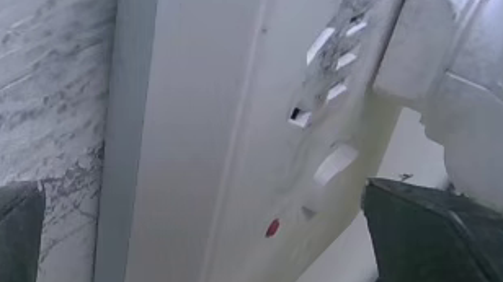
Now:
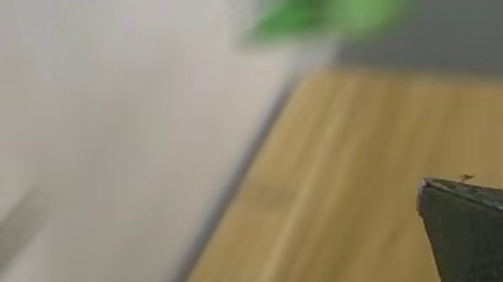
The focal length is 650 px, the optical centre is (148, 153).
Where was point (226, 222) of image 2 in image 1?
out of view
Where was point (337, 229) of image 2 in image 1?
out of view
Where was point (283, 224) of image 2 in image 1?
out of view
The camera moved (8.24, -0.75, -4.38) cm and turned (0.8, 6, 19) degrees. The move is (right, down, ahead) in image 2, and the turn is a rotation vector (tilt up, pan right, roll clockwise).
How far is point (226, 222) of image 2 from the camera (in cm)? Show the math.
In image 1: out of view, so can't triangulate
Depth ~ 46.8 cm
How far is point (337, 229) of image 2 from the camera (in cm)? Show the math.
In image 1: out of view, so can't triangulate
Depth ~ 44.5 cm
